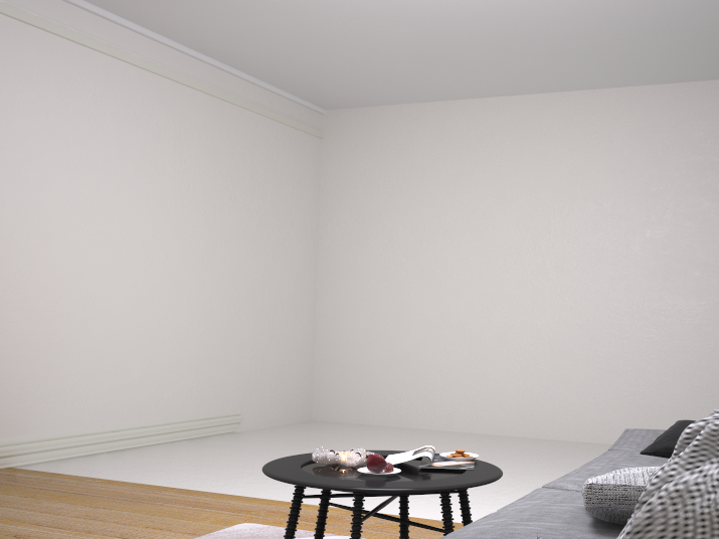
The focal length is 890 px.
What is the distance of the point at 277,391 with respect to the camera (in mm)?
8682

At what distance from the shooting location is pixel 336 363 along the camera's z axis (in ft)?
30.0

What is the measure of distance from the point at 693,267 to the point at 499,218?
1.87m

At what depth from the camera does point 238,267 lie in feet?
26.8

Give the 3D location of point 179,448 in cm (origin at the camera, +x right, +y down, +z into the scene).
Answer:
(-139, 140, 704)

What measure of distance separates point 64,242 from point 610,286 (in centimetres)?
451

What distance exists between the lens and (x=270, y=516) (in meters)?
4.60

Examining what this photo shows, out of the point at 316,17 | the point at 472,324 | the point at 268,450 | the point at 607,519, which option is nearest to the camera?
the point at 607,519

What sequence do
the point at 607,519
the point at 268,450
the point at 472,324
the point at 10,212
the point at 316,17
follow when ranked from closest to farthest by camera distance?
1. the point at 607,519
2. the point at 10,212
3. the point at 316,17
4. the point at 268,450
5. the point at 472,324

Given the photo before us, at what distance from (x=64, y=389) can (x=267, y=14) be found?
3.02m

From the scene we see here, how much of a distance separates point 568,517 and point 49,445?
4637mm

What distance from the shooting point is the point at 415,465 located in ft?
11.9

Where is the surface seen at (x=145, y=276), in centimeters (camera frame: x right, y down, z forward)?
(-165, 6, 713)

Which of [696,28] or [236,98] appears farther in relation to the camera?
[236,98]

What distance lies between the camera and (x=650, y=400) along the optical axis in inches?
299

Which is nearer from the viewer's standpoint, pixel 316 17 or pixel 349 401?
pixel 316 17

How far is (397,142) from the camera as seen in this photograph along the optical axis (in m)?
8.97

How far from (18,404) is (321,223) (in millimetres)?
3978

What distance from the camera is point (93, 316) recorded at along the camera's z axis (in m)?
6.66

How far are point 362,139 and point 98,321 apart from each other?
357cm

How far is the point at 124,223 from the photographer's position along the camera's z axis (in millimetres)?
6938

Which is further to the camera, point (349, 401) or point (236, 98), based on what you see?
point (349, 401)

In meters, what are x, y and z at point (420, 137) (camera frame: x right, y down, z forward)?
(0.61, -1.30, 8.85)
